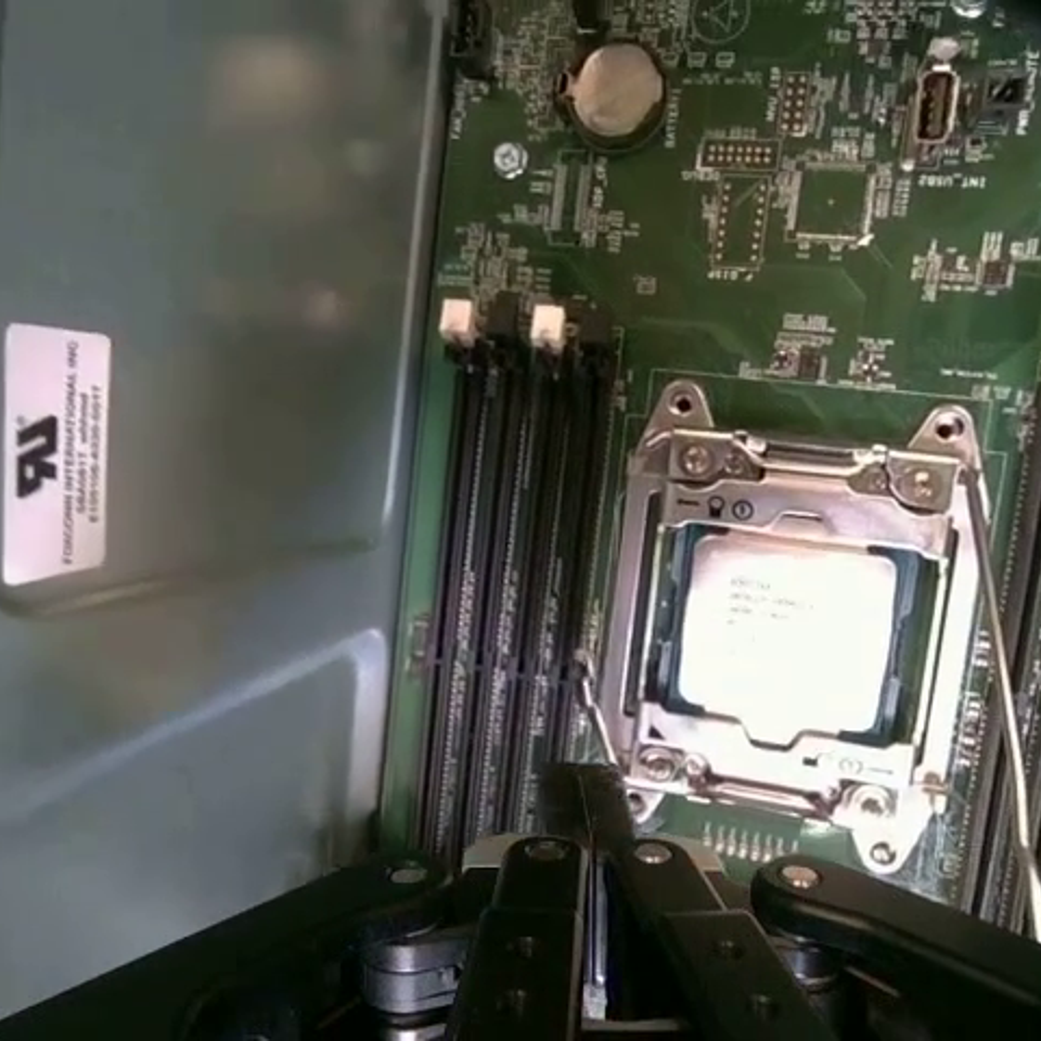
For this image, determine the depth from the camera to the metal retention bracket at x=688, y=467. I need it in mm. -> Estimated at 188 millimetres.
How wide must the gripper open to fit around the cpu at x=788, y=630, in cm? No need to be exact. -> Best guess: 4 centimetres.
